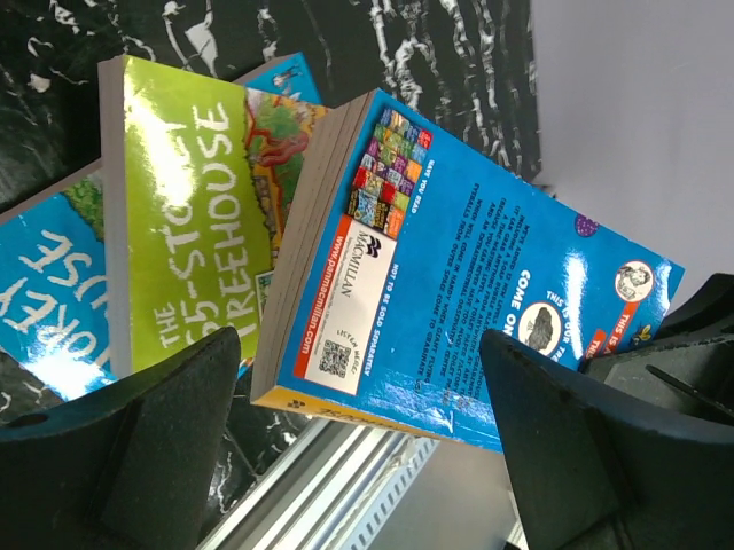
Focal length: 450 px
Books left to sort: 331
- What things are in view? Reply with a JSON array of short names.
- ["blue books", "green book", "black marbled surface", "black gripper fingers", "metal rail"]
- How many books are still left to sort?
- 331 books
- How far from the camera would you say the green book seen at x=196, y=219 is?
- 19.1 cm.
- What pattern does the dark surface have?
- White marble-like veins
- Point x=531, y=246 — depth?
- 22.0 cm.
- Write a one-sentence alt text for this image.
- A black gripper reaches toward a blue paperback lying with other colourful books on a dark marbled surface.
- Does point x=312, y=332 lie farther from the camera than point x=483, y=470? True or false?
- False.
